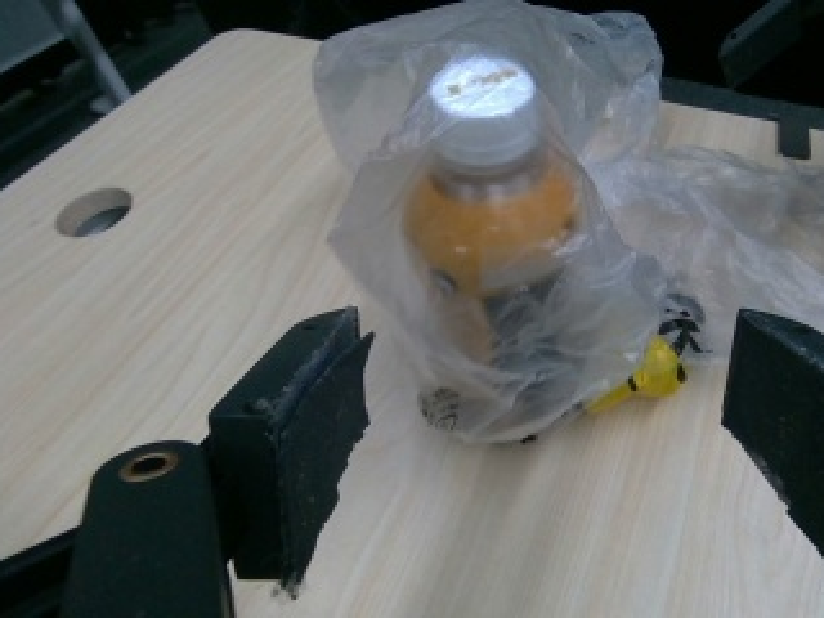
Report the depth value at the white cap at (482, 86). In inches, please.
About 6.0 inches.
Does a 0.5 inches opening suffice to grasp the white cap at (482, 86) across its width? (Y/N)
N.
